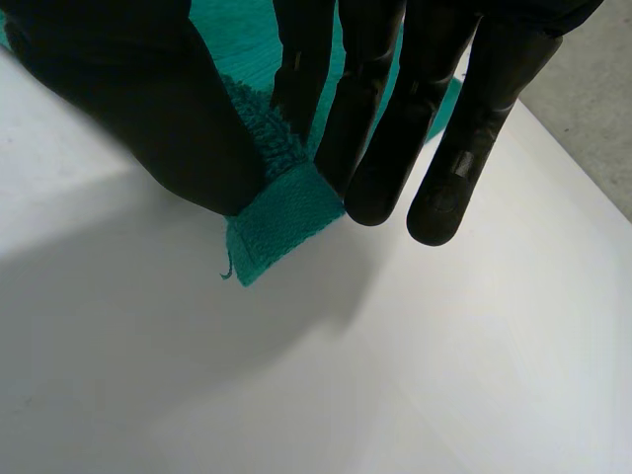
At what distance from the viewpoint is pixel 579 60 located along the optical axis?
0.508 m

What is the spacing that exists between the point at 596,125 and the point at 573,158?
0.050 metres

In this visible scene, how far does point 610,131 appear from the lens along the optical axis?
1.698 ft

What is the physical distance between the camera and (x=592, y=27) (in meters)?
0.489

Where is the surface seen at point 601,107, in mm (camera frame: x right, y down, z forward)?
(385, -169, 512)

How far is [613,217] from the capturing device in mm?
512

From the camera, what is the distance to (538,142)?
0.504 metres

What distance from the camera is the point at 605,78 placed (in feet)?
1.639

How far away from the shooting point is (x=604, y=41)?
48.7cm

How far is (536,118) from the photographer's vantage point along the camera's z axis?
1.824 ft

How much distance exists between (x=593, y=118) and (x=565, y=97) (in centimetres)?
4.7

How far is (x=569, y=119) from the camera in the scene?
1.768 ft

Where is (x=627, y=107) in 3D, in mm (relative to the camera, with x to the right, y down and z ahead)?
(407, -164, 498)

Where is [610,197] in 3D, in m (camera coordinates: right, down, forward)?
(0.422, -0.052, 0.544)
